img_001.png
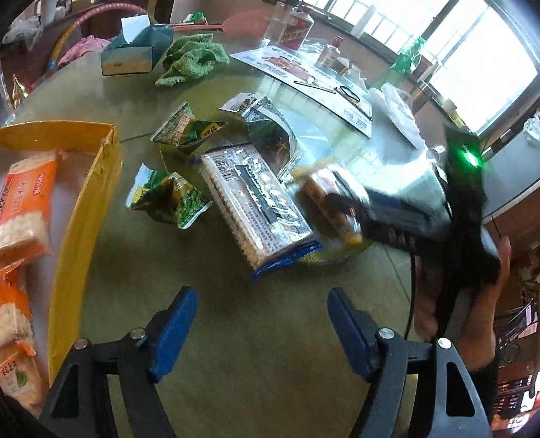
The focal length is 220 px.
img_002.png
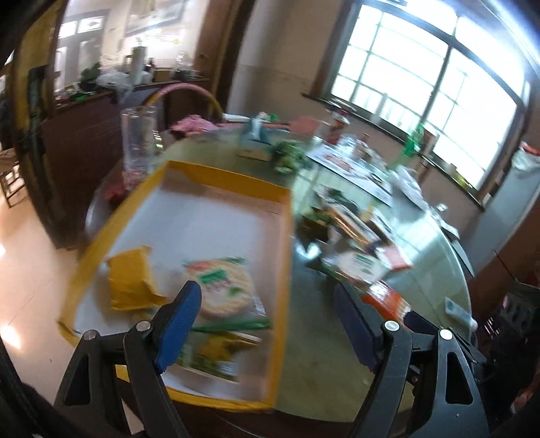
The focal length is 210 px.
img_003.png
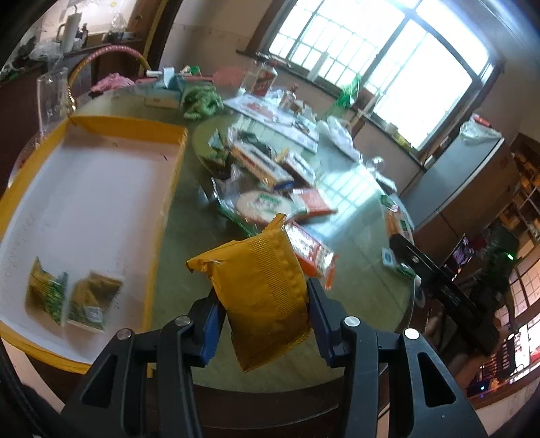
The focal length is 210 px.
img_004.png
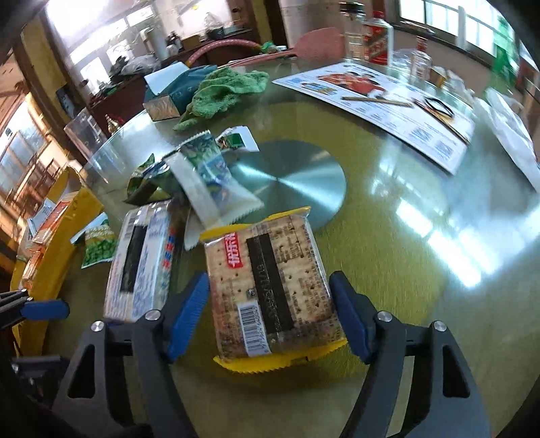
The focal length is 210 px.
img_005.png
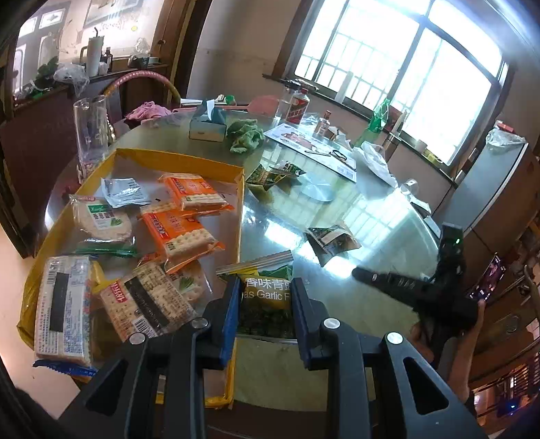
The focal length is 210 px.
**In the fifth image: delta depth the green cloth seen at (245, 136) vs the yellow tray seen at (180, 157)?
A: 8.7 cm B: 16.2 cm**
B: 16.2 cm

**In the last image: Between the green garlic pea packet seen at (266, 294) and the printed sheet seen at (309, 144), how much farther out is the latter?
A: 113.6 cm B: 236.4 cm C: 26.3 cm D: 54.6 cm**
D: 54.6 cm

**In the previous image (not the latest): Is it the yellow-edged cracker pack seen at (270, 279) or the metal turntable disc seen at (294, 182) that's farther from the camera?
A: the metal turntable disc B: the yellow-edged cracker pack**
A: the metal turntable disc

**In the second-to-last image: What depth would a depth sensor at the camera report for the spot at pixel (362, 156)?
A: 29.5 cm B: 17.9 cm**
B: 17.9 cm

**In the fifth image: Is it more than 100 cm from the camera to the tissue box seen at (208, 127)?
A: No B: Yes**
A: No

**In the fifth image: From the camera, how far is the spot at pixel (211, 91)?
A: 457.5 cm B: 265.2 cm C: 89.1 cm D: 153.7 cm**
D: 153.7 cm

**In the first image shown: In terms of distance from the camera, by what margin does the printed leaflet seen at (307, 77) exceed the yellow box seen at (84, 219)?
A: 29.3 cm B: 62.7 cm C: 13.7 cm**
A: 29.3 cm

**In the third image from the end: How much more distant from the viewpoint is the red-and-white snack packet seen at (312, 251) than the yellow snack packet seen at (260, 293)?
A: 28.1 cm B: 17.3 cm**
B: 17.3 cm

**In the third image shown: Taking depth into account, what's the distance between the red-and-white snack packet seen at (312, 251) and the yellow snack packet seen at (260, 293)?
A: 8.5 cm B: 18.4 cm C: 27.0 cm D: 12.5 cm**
B: 18.4 cm

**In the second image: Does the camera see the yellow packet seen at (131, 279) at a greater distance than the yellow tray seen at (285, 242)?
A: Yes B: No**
B: No

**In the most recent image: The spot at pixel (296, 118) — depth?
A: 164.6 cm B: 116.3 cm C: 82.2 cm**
C: 82.2 cm

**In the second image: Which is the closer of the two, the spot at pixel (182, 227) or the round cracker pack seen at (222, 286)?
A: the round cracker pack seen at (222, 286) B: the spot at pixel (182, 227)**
A: the round cracker pack seen at (222, 286)

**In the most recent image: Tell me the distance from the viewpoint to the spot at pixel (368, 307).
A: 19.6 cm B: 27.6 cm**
B: 27.6 cm

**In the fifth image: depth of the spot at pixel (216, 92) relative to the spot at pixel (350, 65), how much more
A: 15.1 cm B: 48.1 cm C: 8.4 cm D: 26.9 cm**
D: 26.9 cm

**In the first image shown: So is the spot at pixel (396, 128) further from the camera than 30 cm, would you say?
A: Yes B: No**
A: Yes

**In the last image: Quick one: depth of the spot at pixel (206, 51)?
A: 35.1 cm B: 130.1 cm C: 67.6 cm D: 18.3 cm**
B: 130.1 cm

